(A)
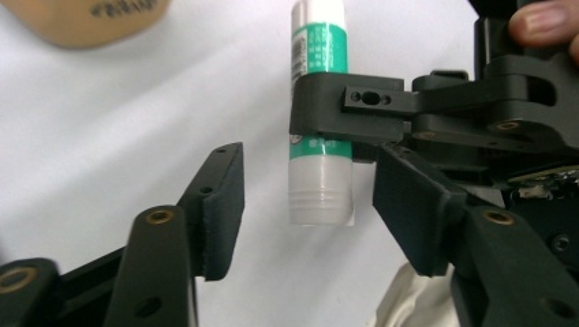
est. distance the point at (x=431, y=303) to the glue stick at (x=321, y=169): 19.4 centimeters
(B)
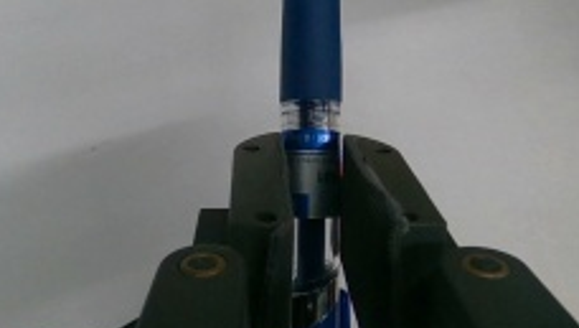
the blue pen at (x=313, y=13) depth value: 9.1 centimeters
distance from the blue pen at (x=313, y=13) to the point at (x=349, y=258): 4.1 centimeters
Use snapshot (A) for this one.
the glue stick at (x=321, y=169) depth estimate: 11.0 centimeters
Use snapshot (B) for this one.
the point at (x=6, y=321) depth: 12.1 centimeters
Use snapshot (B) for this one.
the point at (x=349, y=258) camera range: 9.2 centimeters
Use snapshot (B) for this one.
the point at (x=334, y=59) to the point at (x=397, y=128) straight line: 9.0 centimeters
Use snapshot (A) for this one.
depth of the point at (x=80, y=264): 13.7 centimeters
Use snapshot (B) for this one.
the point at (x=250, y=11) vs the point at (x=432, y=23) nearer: The point at (x=250, y=11)
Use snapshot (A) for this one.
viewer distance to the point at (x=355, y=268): 21.3 centimeters
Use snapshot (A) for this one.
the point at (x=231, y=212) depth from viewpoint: 9.3 centimeters
